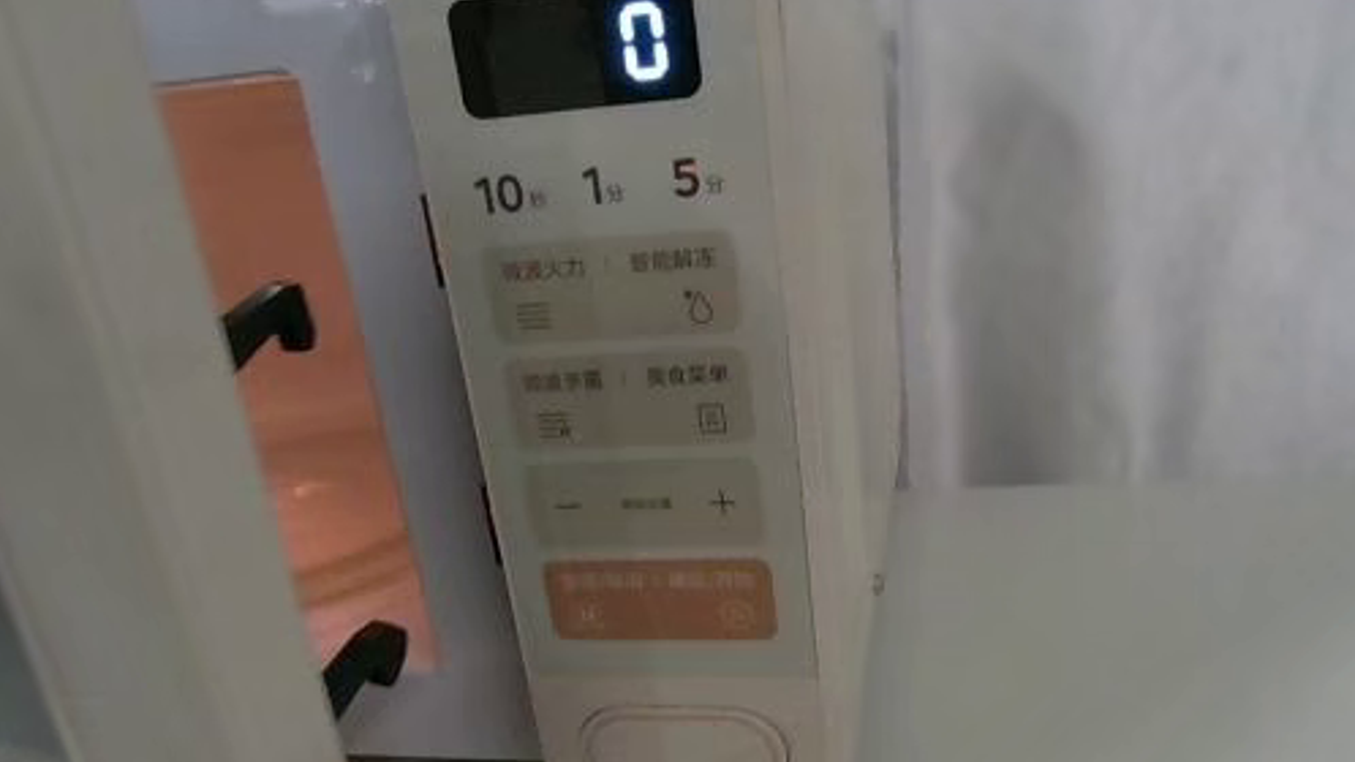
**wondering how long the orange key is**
around 5.8 centimetres

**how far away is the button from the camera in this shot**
around 28.8 centimetres

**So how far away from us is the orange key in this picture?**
around 27.0 centimetres

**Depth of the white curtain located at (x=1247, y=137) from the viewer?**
around 52.4 centimetres

